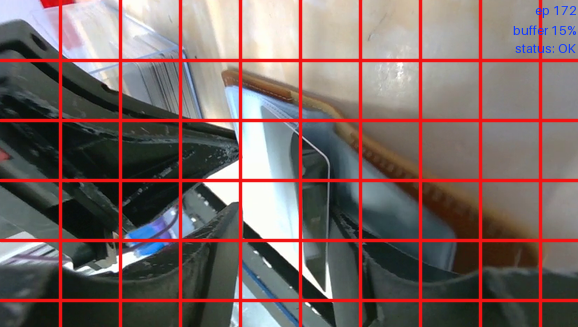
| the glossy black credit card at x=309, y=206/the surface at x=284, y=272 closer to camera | The glossy black credit card at x=309, y=206. |
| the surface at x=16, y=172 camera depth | 106 millimetres. |
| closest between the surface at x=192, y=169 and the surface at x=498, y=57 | The surface at x=498, y=57. |
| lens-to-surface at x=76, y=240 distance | 137 millimetres. |
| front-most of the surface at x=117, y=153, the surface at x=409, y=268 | The surface at x=409, y=268. |
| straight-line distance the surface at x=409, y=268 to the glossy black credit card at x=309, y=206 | 70 millimetres. |
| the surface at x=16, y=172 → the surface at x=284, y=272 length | 219 millimetres. |
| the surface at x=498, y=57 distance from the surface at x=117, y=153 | 153 millimetres. |
